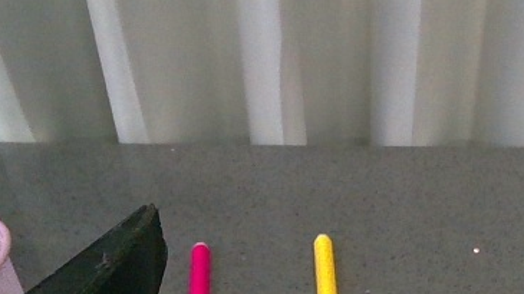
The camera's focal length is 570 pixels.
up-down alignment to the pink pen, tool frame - 287 millimeters down.
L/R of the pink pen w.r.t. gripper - Left.
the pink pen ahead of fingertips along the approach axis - 244 millimeters.
